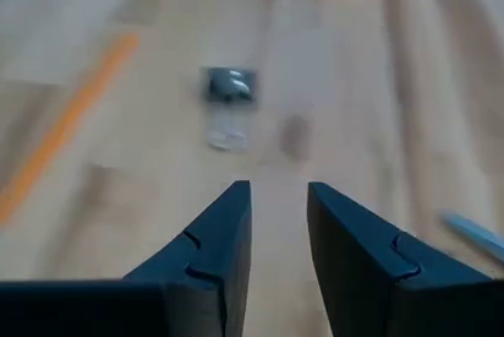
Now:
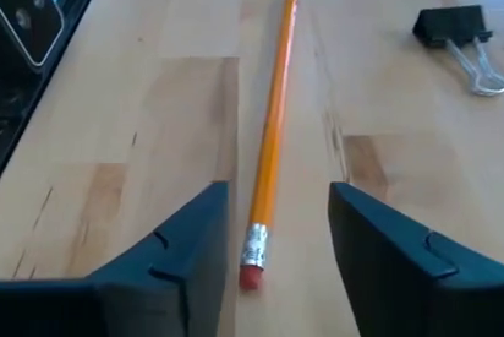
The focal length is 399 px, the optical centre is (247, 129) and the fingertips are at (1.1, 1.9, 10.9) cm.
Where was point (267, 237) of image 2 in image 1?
out of view
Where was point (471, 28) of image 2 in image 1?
[242, 90]
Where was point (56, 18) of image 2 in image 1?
out of view
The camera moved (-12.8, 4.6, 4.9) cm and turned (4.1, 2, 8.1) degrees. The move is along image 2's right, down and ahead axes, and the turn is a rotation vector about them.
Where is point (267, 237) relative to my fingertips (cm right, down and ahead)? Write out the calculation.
Same point in image 1: out of view, so can't triangulate
Depth by eye ≈ 13.5 cm
Right of the camera = (x - centre x) * depth / focal length = (267 - 247) * 13.5 / 399 = 0.7 cm
Down from the camera = (y - centre y) * depth / focal length = (237 - 129) * 13.5 / 399 = 3.7 cm
From the fingertips = (right, down, depth) - fingertips = (0.7, 3.7, 13.5) - (1.1, 1.9, 10.9) = (-0.4, 1.8, 2.6) cm
Would the fingertips close on that exact spot? no
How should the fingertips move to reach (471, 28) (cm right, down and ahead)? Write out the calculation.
Same point in image 1: (242, 90)
Lens distortion: small
Without the rotation = (242, 90) rotated by (-4.1, -2, -8.1) degrees = (225, 121)
Disparity in x = 225 - 471 = -246 px
Pixels from centre = 225 - 247 = -22 px
Depth = (focal length * move right - pixels from centre * move ahead) / disparity = (399 * (-12.8) - (-22) * 4.9) / (-246) = (-5107.2 - (-107.8)) / (-246) = -4999.4 / (-246) = 20.3 cm
Right of the camera = (x - centre x) * depth / focal length = (471 - 247) * 20.3 / 399 = 11.4 cm
Down from the camera = (y - centre y) * depth / focal length = (28 - 129) * 20.3 / 399 = -5.1 cm
From the fingertips = (right, down, depth) - fingertips = (11.4, -5.1, 20.3) - (1.1, 1.9, 10.9) = (10.3, -7.0, 9.4) cm
Would the fingertips close on that exact spot? no
